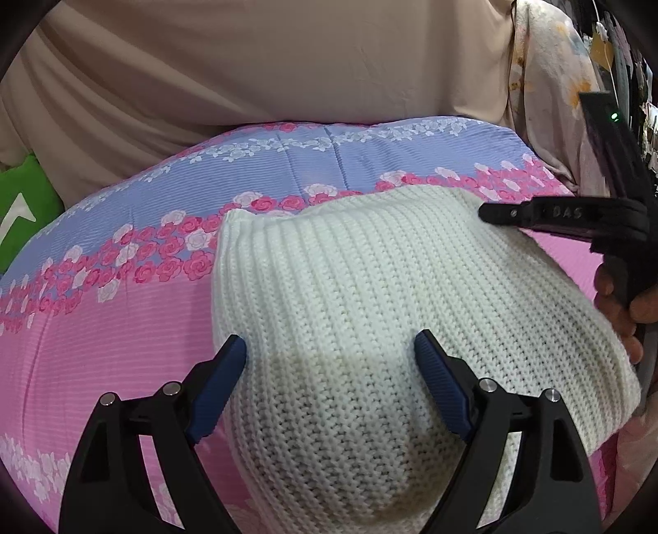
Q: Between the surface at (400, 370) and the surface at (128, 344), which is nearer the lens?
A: The surface at (400, 370).
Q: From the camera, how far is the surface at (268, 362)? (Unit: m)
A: ~0.106 meters.
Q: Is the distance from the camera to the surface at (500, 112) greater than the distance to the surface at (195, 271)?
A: Yes.
